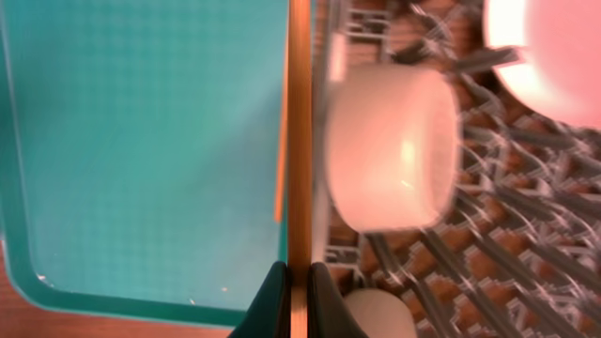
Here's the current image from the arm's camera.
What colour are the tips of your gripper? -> The gripper tips are black.
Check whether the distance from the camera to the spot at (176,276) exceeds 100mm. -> yep
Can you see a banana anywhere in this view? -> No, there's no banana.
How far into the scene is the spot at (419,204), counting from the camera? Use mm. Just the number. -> 165
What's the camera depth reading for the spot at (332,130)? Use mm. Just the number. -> 168
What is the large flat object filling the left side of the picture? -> It is a shallow tray with rounded corners and a raised rim.
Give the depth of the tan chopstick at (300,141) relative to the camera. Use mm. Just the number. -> 93
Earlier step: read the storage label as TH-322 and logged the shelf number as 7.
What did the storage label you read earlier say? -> TH-322
